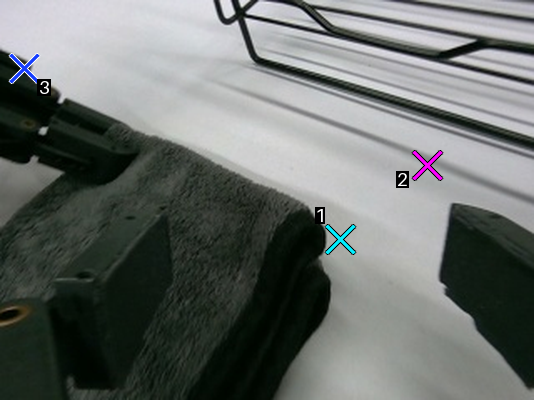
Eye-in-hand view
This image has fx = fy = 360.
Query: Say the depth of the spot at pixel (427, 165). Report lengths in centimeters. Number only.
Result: 16.3
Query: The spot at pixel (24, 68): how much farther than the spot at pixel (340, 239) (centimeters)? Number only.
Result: 3.4
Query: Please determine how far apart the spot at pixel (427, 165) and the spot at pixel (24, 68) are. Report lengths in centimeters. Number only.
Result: 20.6
